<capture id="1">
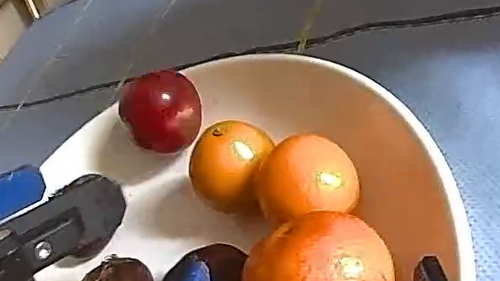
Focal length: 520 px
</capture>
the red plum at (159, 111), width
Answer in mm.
About 37 mm
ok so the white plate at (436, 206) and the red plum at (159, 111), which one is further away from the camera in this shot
The red plum
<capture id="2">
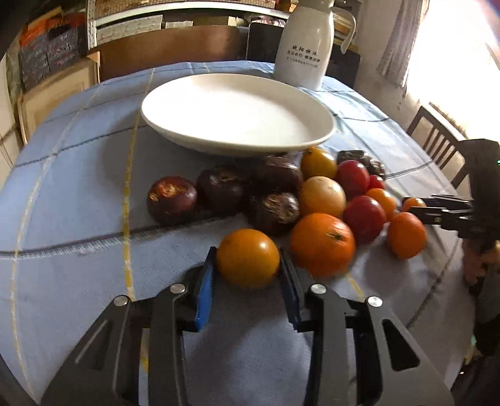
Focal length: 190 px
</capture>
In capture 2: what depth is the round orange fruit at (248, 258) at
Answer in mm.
About 96 mm
